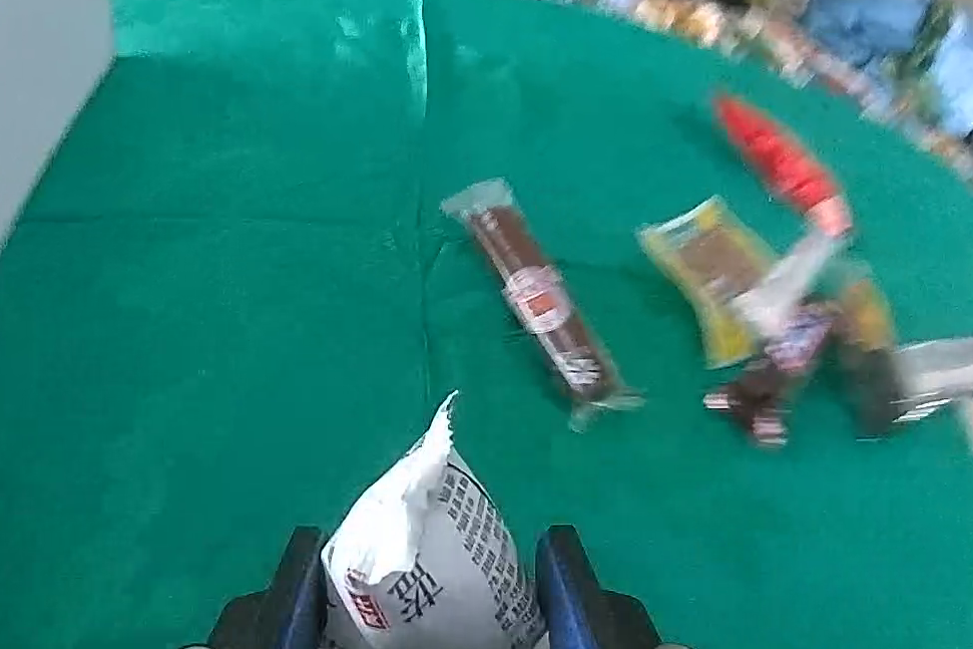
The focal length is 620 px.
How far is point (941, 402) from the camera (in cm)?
24.4
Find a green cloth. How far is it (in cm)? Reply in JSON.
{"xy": [230, 305], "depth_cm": 20.9}
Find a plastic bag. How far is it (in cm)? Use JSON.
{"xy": [431, 590], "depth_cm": 9.2}
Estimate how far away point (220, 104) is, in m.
0.277
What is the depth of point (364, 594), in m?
0.092
